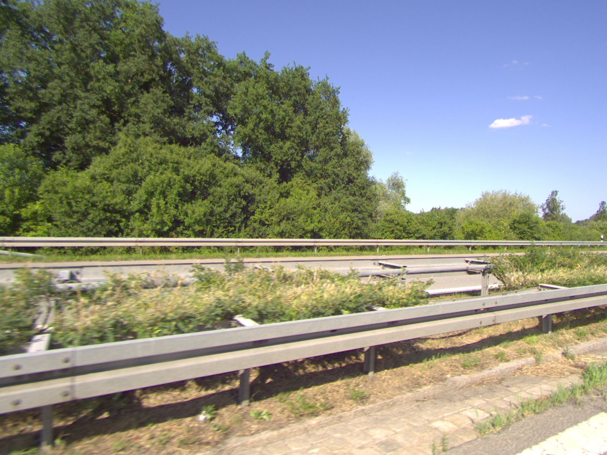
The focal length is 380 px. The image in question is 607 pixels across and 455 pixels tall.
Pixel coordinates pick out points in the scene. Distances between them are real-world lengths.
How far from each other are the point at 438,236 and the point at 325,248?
710 centimetres

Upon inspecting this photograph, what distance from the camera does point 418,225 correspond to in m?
26.0

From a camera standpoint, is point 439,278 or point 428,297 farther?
point 439,278

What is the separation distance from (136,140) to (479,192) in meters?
52.2

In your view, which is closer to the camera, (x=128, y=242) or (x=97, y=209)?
(x=128, y=242)

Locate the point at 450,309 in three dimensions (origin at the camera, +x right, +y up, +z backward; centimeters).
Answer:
(152, -82, -393)

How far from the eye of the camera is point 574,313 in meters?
6.33

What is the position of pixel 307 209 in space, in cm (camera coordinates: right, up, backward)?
(20, 96, -2060)

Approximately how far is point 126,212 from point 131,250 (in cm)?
162

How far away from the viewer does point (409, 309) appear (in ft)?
11.5

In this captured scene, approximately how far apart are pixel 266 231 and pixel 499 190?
43430 mm

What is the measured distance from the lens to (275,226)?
18327 mm

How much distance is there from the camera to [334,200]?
22.3 m

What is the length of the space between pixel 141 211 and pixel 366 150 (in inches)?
1037

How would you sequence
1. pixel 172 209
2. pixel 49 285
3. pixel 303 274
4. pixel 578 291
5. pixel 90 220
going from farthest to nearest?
1. pixel 172 209
2. pixel 90 220
3. pixel 578 291
4. pixel 303 274
5. pixel 49 285

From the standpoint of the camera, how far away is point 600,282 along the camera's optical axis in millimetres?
5534

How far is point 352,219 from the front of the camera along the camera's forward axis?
2219 centimetres

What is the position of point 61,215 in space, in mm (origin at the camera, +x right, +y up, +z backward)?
(-9792, 461, -15164)

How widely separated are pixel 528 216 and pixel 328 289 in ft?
133

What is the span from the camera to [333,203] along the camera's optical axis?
21138 mm

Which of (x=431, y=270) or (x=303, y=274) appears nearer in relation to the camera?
(x=303, y=274)

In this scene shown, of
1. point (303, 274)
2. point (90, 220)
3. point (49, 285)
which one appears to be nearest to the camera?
point (49, 285)

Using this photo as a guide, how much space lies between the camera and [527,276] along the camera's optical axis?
18.6ft
